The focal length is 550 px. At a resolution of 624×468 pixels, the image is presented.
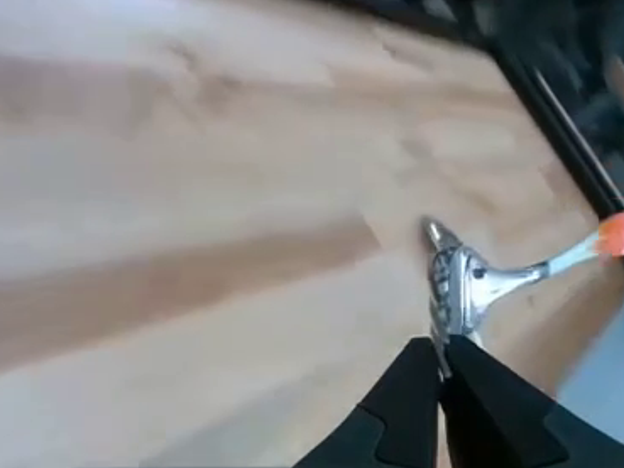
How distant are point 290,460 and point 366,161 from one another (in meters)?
0.222

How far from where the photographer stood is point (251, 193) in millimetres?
298

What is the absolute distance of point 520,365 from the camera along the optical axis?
36.6 cm

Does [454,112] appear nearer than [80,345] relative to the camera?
No

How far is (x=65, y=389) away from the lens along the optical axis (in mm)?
192

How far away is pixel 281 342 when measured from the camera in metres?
0.255

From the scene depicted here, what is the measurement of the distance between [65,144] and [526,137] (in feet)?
1.827

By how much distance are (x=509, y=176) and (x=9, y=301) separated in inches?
18.55

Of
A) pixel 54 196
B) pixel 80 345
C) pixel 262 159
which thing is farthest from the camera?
pixel 262 159

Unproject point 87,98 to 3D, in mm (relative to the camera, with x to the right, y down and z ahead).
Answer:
(-100, -60, 265)

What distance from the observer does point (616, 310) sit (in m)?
0.541

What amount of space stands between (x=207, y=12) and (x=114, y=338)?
0.232 metres

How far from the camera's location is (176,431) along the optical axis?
0.205 m

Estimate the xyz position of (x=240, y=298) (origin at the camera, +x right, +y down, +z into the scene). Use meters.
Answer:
(-0.031, 0.030, 0.256)

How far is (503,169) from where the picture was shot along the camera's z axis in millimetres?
545

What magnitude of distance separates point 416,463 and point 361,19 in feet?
1.675

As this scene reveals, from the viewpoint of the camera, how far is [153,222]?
0.822ft

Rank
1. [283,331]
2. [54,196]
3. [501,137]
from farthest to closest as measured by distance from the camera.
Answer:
[501,137] → [283,331] → [54,196]

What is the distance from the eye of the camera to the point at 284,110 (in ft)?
1.176

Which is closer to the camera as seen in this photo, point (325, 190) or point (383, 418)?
point (383, 418)

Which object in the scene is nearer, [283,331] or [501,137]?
[283,331]

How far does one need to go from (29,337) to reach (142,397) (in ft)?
0.139

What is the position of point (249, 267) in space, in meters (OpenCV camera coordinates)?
(-0.029, 0.017, 0.269)
